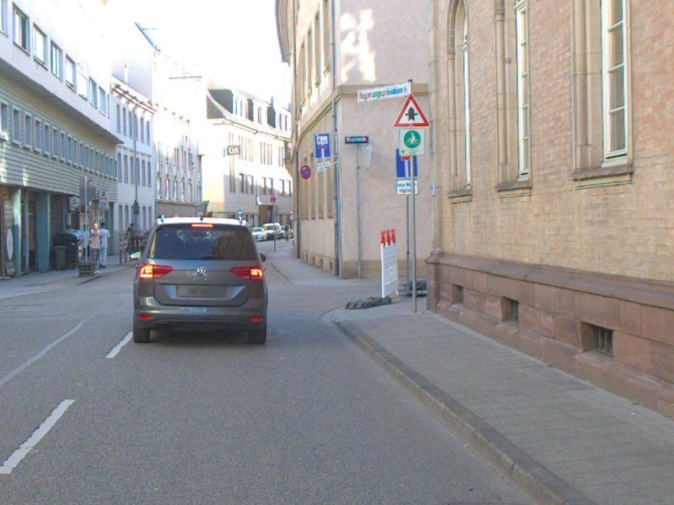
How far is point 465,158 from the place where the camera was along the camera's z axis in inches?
651

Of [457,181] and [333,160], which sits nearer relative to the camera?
[457,181]

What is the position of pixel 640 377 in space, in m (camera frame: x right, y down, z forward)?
(2.39, 0.95, 8.94)

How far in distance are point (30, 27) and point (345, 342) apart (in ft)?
94.4

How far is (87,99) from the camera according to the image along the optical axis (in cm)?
5453

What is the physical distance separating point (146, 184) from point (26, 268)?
37789 mm

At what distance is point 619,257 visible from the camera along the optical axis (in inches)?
379

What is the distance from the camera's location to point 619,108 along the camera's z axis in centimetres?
1032

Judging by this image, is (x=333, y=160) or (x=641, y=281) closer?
(x=641, y=281)

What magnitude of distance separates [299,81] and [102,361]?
35.0 m

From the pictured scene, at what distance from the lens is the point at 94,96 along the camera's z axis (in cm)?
5789

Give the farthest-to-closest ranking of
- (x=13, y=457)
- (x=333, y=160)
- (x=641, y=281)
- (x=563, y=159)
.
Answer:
1. (x=333, y=160)
2. (x=563, y=159)
3. (x=641, y=281)
4. (x=13, y=457)

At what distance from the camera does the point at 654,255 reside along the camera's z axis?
8858 millimetres

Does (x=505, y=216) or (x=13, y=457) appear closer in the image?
(x=13, y=457)

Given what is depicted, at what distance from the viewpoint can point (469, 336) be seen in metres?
13.9

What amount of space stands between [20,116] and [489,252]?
2526 centimetres

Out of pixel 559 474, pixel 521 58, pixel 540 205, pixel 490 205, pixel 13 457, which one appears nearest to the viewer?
pixel 559 474

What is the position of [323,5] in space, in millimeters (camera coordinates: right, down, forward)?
(-419, -7341, 33947)

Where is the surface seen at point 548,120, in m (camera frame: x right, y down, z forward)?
(2.18, -1.31, 11.56)

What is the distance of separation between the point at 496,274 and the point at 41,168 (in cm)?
2921

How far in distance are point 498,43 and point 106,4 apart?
178 feet

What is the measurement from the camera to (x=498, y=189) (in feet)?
45.2

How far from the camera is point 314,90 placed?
37.9 meters
